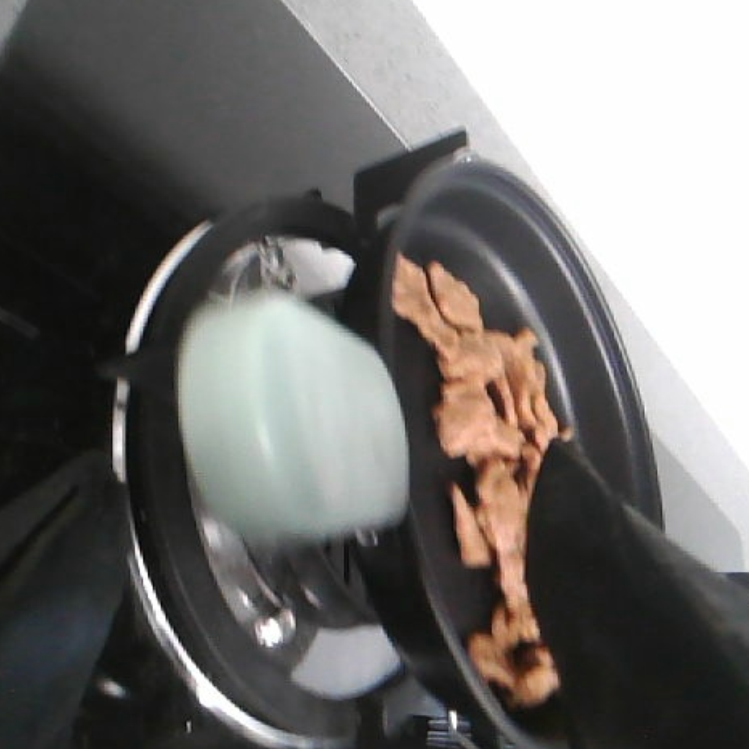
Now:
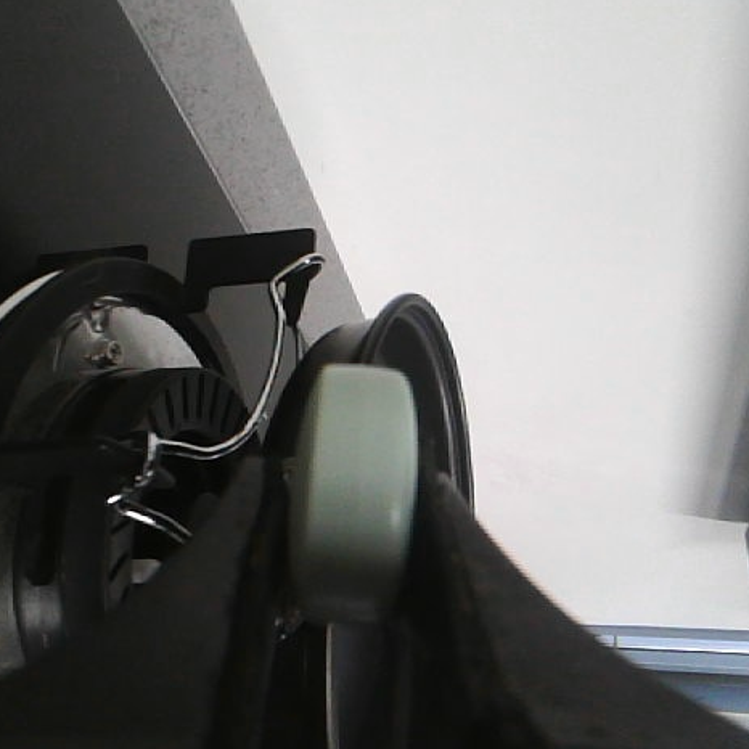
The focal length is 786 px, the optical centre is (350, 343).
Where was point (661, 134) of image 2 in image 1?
out of view
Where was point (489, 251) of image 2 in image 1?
[709, 137]
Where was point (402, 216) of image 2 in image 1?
[600, 121]
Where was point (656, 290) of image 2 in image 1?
out of view
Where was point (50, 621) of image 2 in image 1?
hidden
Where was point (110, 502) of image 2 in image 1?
hidden
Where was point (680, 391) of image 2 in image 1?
out of view
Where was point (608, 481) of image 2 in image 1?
out of view
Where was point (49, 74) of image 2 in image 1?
[194, 41]
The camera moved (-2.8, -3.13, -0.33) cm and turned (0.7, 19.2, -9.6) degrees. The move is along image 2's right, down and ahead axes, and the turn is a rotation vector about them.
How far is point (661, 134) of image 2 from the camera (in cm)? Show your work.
In image 1: out of view, so can't triangulate
Depth ≈ 42.0 cm
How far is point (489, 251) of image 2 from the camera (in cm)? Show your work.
In image 1: (709, 137)
Lens distortion: small
With the camera's turn undone = (709, 137) rotated by (-0.7, -19.2, 9.6) degrees = (449, 202)
Parallax in y = 202 − 251 = -49 px
Pixels from centre = 202 − 343 = -141 px
Depth = (focal length × move down − pixels from centre × move ahead) / parallax = (786 × (-3.13) − (-141) × (-0.33)) / (-49) = (-2460.18 − 46.53) / (-49) = -2506.71 / (-49) = 51.2 cm
